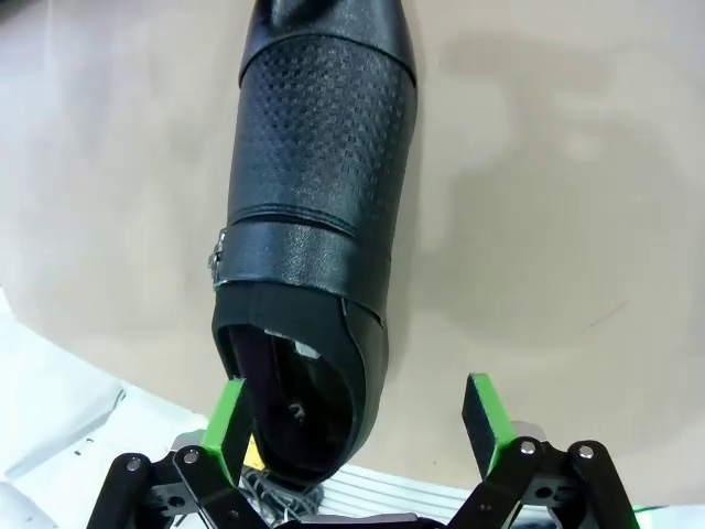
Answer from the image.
**Question:** Could you work out the distance between the surface at (40, 304) and the surface at (505, 160)?
[A] 2037 mm [B] 512 mm [C] 1021 mm
**Answer:** [B] 512 mm

**Question:** The surface at (275, 31) to the surface at (531, 378), how far?
[A] 236 mm [B] 427 mm [C] 130 mm
**Answer:** [A] 236 mm

**Question:** Checking: how far is the surface at (40, 304) from my camera right now?
[A] 386 mm [B] 754 mm
**Answer:** [A] 386 mm

**Question:** If I'm looking through this camera, how far away is the surface at (505, 160)?
[A] 83 mm [B] 181 mm
**Answer:** [B] 181 mm

